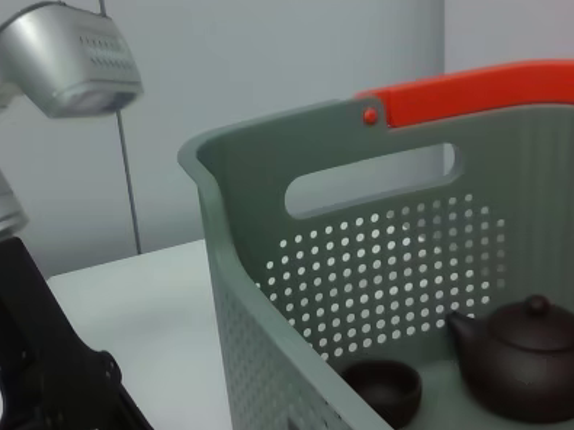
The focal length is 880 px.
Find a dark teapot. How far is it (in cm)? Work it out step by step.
Position in the image: (534, 363)
Edge pixels: (540, 297), (560, 420)
Size in pixels = √((560 − 540)² + (420 − 297)²) = 125 px
Physical size ≈ 6.9 cm
Depth = focal length × physical size ÷ size in pixels = 880 × 6.9 ÷ 125 = 48.6 cm
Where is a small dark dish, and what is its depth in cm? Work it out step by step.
Position in the image: (388, 385)
Edge pixels: (366, 362), (416, 412)
Size in pixels = √((416 − 366)² + (412 − 362)²) = 71 px
Physical size ≈ 4.2 cm
Depth = focal length × physical size ÷ size in pixels = 880 × 4.2 ÷ 71 = 52.1 cm
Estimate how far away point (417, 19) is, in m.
0.813
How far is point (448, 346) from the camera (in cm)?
56.0
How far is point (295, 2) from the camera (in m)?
0.772
